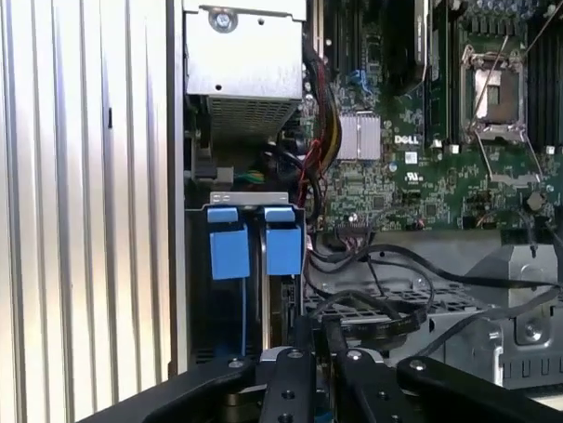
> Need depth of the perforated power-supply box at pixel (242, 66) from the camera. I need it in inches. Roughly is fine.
8
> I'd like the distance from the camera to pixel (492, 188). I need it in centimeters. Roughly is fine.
39
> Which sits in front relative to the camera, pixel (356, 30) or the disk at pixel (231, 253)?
disk at pixel (231, 253)
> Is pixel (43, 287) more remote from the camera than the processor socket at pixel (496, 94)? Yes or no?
no
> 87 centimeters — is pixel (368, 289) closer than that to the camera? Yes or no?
yes
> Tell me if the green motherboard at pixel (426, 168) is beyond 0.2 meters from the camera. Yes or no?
yes
